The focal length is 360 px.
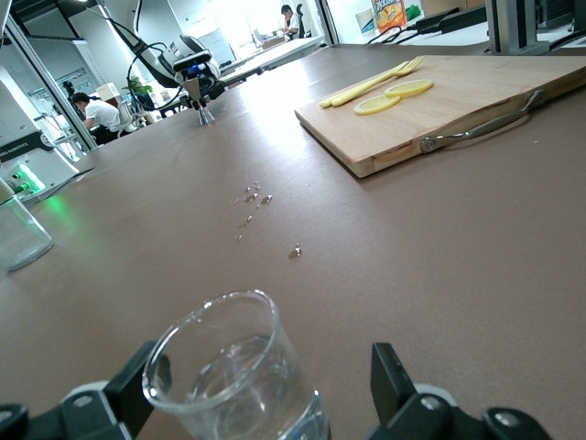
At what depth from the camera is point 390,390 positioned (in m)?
0.122

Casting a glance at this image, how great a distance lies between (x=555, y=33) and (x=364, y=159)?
428 mm

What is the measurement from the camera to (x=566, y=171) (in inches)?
8.77

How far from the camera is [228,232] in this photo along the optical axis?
1.087ft

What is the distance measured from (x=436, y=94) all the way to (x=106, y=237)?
43.5 cm

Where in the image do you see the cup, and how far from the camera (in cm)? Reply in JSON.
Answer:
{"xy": [233, 371], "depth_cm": 15.2}

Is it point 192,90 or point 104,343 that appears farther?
point 192,90

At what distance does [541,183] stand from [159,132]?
3.848 feet

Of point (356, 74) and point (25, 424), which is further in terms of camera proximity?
point (356, 74)

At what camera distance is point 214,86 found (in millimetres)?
995

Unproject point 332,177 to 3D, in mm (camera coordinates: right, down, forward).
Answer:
(37, -43, 350)

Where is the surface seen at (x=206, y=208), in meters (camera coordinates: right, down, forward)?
(-0.103, -0.015, 0.409)

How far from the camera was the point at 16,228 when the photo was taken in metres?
0.472

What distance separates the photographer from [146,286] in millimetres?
301

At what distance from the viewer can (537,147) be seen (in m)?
0.259

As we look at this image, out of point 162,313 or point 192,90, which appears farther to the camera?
point 192,90

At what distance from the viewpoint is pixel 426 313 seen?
17.1 cm

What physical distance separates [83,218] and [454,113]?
56.9 centimetres
